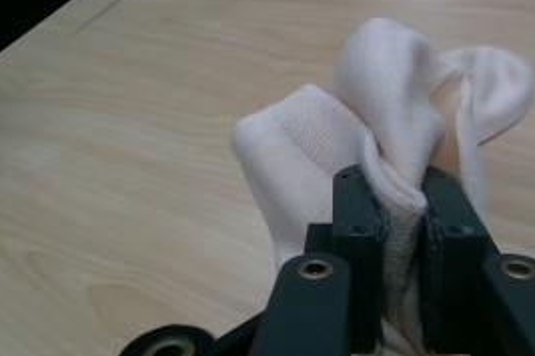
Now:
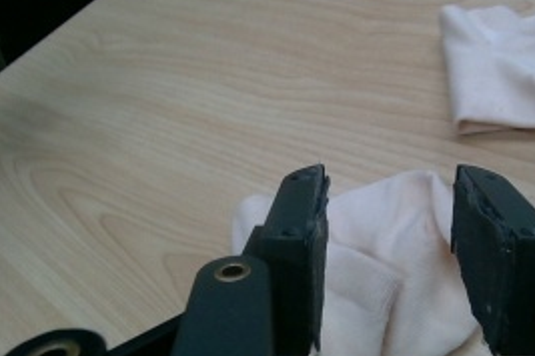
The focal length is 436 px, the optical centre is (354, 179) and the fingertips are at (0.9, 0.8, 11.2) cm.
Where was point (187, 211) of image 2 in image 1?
[111, 245]
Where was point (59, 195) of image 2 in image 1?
out of view
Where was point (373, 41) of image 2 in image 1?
[285, 81]
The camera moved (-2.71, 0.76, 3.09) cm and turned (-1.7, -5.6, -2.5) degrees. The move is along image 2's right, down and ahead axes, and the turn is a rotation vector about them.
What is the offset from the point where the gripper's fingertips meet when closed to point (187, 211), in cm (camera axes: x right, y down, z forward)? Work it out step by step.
In image 1: (111, 245)
Lens distortion: small, but the shift is too small to rely on once the turn is undone
Depth ≈ 22.5 cm
Right of the camera = (x − centre x) × depth / focal length = (187 − 354) × 22.5 / 436 = -8.6 cm
Down from the camera = (y − centre y) × depth / focal length = (211 − 179) × 22.5 / 436 = 1.7 cm
From the fingertips = (right, down, depth) − fingertips = (-8.6, 1.7, 22.5) − (0.9, 0.8, 11.2) = (-9.5, 0.9, 11.3) cm
Would the fingertips close on that exact spot? no
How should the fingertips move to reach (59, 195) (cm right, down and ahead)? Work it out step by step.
In image 1: out of view, so can't triangulate
Depth ≈ 26.4 cm
Right of the camera ≈ -18.1 cm
Down from the camera ≈ 1.0 cm
From the fingertips = (right, down, depth) − fingertips = (-18.1, 1.0, 26.4) − (0.9, 0.8, 11.2) = (-19.0, 0.2, 15.2) cm
Would the fingertips close on that exact spot? no
